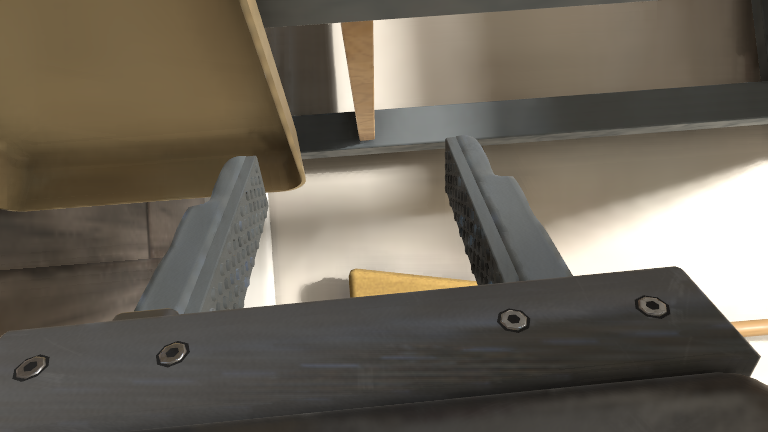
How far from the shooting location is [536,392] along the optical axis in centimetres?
6.2

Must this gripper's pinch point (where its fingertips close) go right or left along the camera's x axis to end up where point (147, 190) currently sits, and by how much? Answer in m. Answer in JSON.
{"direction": "left", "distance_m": 0.144}

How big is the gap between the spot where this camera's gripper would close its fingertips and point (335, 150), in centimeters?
47.6

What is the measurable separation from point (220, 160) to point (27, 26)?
0.402 ft

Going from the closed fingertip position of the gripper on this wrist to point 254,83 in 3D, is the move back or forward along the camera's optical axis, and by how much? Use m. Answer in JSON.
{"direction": "forward", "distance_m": 0.112}

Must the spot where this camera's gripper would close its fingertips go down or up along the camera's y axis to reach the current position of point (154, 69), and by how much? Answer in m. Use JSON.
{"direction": "up", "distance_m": 0.064}

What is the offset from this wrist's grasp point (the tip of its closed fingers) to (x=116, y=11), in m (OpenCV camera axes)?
(-0.114, -0.080, 0.061)

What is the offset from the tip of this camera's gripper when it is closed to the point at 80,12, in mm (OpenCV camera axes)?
(-130, -79, 60)

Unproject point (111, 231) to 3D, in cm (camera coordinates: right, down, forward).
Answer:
(-25.0, 1.4, 44.3)

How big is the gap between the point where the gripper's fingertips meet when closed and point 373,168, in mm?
552

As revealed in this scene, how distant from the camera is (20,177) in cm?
31.7

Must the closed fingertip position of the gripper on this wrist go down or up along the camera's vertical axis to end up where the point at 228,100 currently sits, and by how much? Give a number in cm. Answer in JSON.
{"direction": "up", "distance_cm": 5.4}

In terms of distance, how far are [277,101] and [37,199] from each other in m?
0.196

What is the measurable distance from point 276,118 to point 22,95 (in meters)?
0.138

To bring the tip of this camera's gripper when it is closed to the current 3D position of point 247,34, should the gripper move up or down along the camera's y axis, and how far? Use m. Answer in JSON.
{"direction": "up", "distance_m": 0.076}

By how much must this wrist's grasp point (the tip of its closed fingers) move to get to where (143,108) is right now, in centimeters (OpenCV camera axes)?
(-13.3, -4.9, 12.4)

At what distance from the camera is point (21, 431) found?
0.062 metres

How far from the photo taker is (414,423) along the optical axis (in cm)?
5.8

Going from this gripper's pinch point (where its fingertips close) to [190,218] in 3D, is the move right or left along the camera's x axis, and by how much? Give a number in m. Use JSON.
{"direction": "left", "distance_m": 0.040}

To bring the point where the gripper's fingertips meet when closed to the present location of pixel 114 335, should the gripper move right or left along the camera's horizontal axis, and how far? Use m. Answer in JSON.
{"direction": "left", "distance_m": 0.032}
